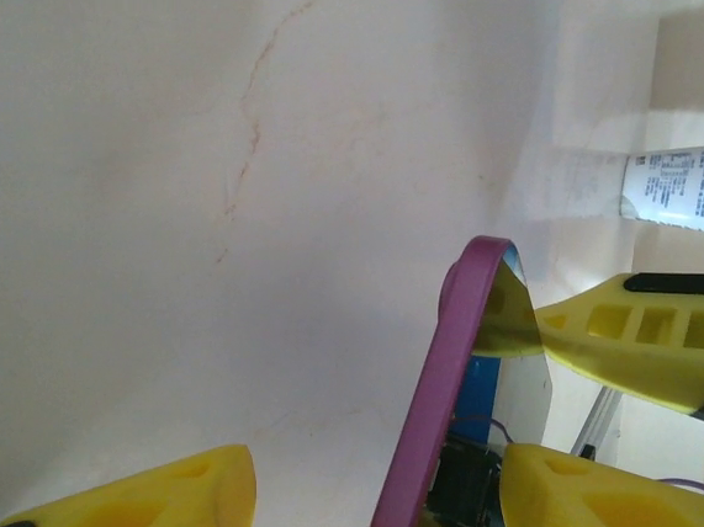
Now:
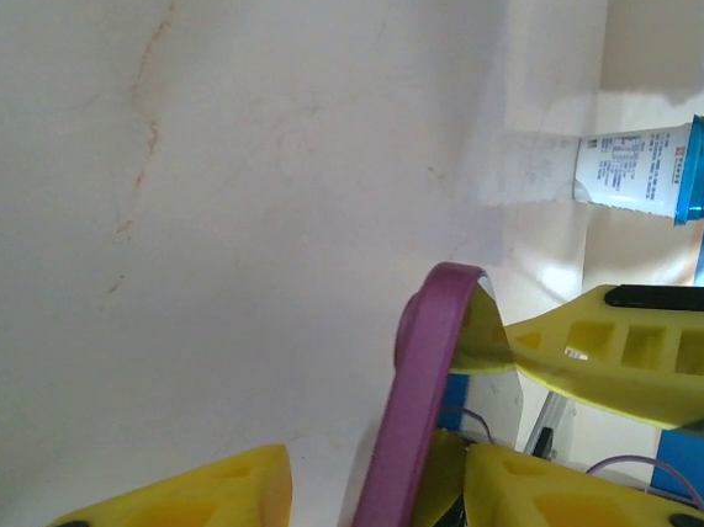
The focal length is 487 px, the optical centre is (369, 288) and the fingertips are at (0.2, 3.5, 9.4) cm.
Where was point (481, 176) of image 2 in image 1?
[528, 189]
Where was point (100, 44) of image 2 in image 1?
[223, 63]
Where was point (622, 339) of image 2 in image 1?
[637, 320]
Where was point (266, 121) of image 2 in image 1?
[343, 126]
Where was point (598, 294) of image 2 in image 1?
[618, 281]
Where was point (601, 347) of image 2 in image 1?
[622, 331]
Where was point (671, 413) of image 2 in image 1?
[686, 392]
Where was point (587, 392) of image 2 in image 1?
[608, 371]
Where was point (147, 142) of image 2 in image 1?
[251, 141]
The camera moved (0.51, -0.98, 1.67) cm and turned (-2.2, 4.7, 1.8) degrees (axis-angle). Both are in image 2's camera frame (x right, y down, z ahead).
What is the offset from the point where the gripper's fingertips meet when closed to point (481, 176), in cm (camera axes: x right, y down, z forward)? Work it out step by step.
In image 1: (528, 189)
Lens distortion: small
Without the rotation = (528, 189) rotated by (2.2, -4.7, -1.8) degrees = (483, 168)
Shift in y = 168 − 176 = -8 px, too small to triangulate
Estimated depth ≈ 25.6 cm
Right of the camera = (x − centre x) × depth / focal length = (481 − 369) × 25.6 / 487 = 5.9 cm
Down from the camera = (y − centre y) × depth / focal length = (176 − 288) × 25.6 / 487 = -5.9 cm
Offset = (right, down, depth) − fingertips = (5.9, -5.9, 25.6) − (0.2, 3.5, 9.4) = (5.7, -9.4, 16.2) cm
Is that point where the fingertips would close? no
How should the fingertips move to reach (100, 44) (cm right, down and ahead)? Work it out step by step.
In image 1: (223, 63)
Lens distortion: small
Without the rotation = (223, 63) rotated by (2.2, -4.7, -1.8) degrees = (167, 38)
Shift in x = 167 − 100 = 67 px
Pixels from centre = 167 − 369 = -202 px
Depth = (focal length × move right − pixels from centre × move ahead) / shift = (487 × 0.51 − (-202) × 1.67) / 67 = (248.37 − (-337.34)) / 67 = 585.71 / 67 = 8.7 cm
Right of the camera = (x − centre x) × depth / focal length = (100 − 369) × 8.7 / 487 = -4.8 cm
Down from the camera = (y − centre y) × depth / focal length = (44 − 288) × 8.7 / 487 = -4.4 cm
Offset = (right, down, depth) − fingertips = (-4.8, -4.4, 8.7) − (0.2, 3.5, 9.4) = (-5.0, -7.9, -0.7) cm
Is that point where the fingertips would close? no
